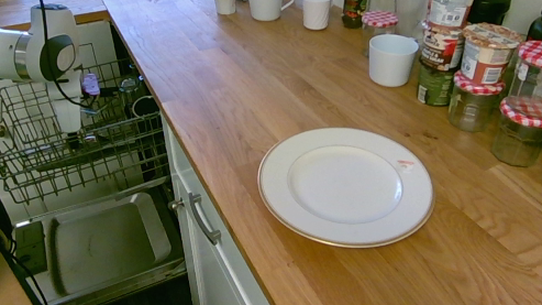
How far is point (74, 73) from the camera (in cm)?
91.8
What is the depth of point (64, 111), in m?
0.889
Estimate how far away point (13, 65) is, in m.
0.785
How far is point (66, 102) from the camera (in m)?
0.890
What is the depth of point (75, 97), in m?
0.902
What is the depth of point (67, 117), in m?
0.896
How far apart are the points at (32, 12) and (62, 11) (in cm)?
5.4
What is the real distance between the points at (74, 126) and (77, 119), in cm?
1.7
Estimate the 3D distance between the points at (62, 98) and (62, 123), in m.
0.056
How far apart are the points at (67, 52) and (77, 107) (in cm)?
12.5
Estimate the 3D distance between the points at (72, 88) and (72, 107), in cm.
4.0
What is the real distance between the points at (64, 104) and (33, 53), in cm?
14.0
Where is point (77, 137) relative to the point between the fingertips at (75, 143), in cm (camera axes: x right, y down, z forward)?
1.5, -1.8, -2.0
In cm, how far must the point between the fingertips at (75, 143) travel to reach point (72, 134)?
3.9
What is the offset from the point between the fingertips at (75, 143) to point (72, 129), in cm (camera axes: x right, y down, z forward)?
5.4, -4.1, -12.7
